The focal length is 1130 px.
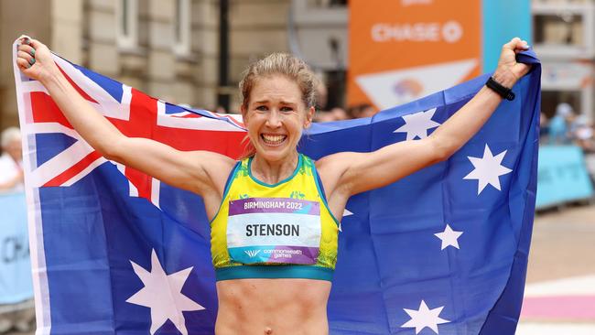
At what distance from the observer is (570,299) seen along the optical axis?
11.2 meters

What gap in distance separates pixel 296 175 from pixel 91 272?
1.37m

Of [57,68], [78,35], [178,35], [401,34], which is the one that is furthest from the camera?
[178,35]

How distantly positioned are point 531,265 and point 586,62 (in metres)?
23.1

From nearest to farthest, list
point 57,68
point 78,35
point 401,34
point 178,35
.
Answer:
point 57,68
point 401,34
point 78,35
point 178,35

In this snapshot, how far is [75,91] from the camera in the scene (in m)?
5.07

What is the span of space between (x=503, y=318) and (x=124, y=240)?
1.86m

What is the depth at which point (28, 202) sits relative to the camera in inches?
211

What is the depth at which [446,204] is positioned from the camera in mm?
5598

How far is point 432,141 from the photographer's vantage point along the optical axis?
4.92m

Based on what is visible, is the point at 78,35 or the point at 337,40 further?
the point at 337,40

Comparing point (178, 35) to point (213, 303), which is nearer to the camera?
point (213, 303)

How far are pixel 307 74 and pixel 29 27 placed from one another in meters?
13.1

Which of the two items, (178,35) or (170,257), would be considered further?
(178,35)

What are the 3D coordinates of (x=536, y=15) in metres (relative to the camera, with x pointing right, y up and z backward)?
(8.39, 5.34, -39.56)

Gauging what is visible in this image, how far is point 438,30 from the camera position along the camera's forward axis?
42.8ft

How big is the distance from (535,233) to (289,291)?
14174mm

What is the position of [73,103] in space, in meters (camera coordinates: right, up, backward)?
(-0.98, 0.28, -4.95)

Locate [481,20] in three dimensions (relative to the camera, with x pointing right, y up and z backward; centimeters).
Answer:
(205, 164, -1259)

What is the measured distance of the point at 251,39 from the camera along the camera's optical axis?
90.9 feet

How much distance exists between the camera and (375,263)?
18.4 ft

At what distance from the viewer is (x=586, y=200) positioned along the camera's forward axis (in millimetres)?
23906

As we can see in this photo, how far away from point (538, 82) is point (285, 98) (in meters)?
1.47
